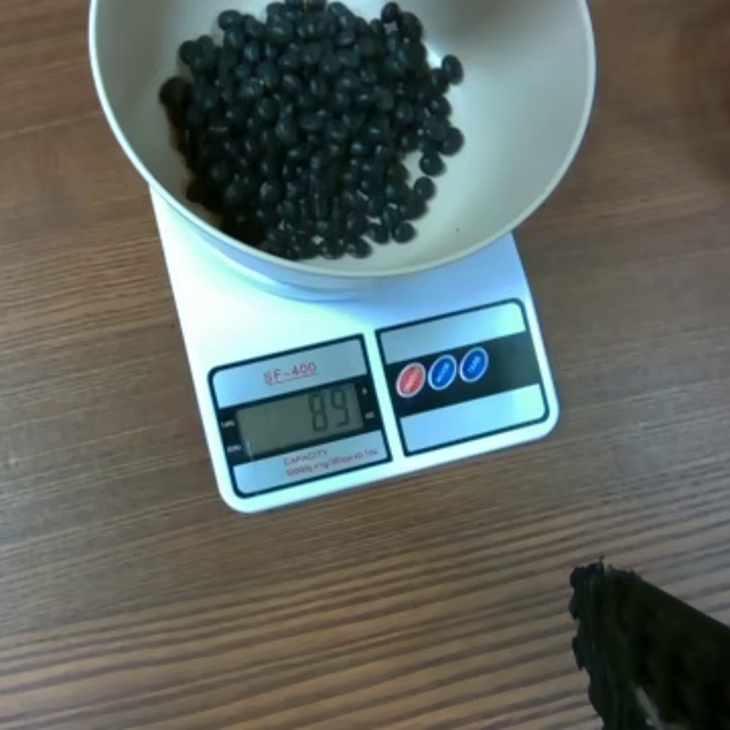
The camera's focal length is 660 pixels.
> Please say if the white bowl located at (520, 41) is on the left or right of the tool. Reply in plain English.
Measured against the claw, the white bowl lies right.
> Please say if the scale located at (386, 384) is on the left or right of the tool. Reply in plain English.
Measured against the claw, the scale lies right.
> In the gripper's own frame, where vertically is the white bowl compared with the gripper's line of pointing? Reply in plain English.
Relative to where the jaws point in the wrist view, the white bowl is 7.4 centimeters up.
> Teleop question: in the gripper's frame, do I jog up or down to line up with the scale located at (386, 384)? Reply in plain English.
To aim directly at the scale located at (386, 384), the end effector must shift, in its own frame, down.
